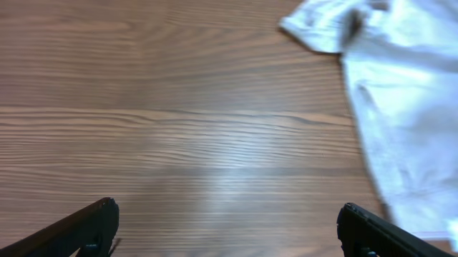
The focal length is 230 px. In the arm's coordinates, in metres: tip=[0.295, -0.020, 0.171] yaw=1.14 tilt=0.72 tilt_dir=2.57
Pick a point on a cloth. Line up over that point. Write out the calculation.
Cloth: at (393, 36)
Going straight down, the gripper lands at: (209, 197)
Gap right in the image ~ 0.279 m
Gap up in the image ~ 0.243 m
Image right, in the arm's axes = (cos(yaw), sin(yaw)) = (cos(1.14), sin(1.14)) = (0.418, 0.909)
Image up, in the arm's axes = (-sin(yaw), cos(yaw)) = (-0.909, 0.418)
Move = gap right * image right + gap up * image up = 0.279 * (0.418, 0.909) + 0.243 * (-0.909, 0.418) = (-0.104, 0.355) m
New position = tip + move = (0.295, -0.020) + (-0.104, 0.355) = (0.191, 0.335) m
Length of the move = sqrt((-0.104)**2 + 0.355**2) = 0.370 m
Lined up before moving (within 0.02 m)? 0.370 >= 0.02, so no
